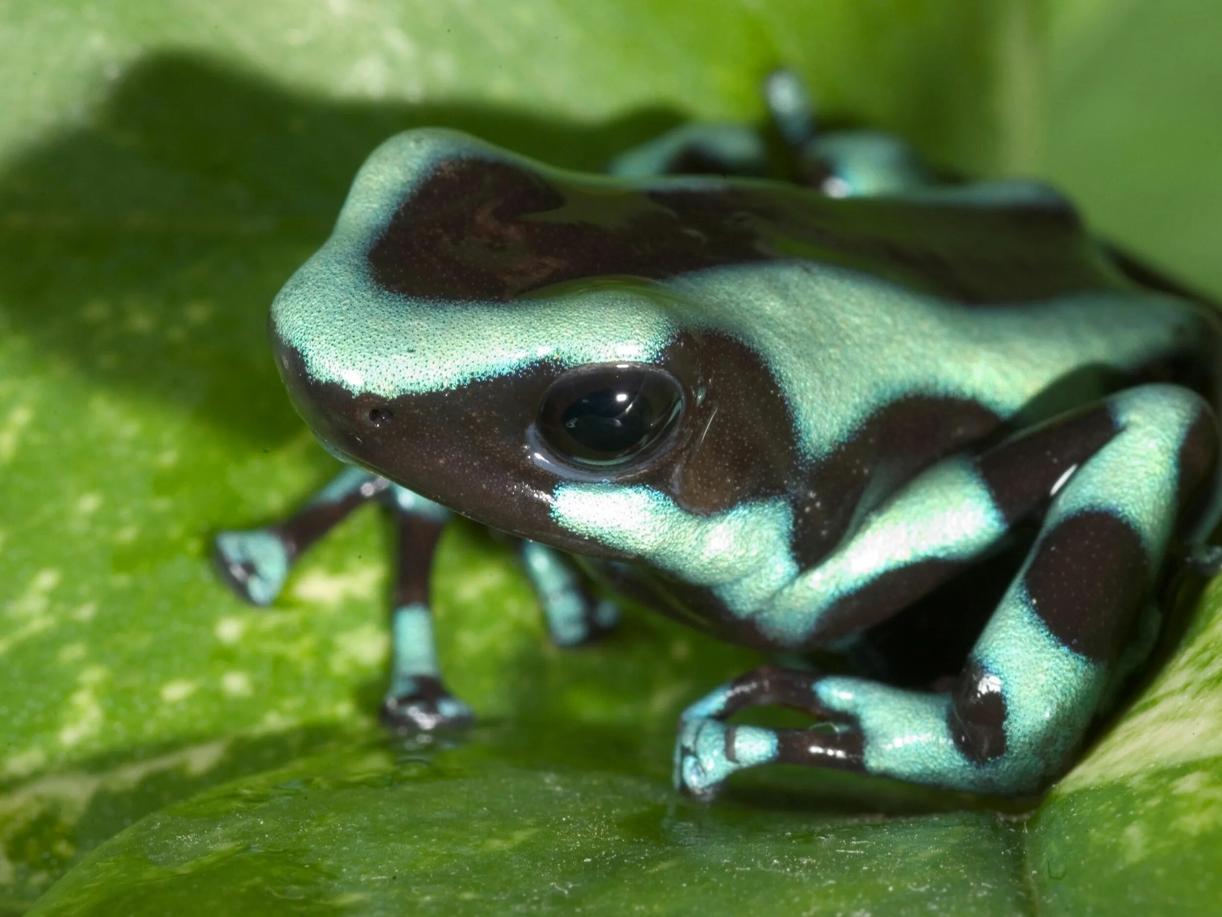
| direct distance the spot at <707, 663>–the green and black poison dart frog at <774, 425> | 15 millimeters |
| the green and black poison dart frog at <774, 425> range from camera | 74 millimeters |
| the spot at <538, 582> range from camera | 86 millimeters |
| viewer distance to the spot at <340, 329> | 68 millimeters |
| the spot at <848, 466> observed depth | 77 millimeters |
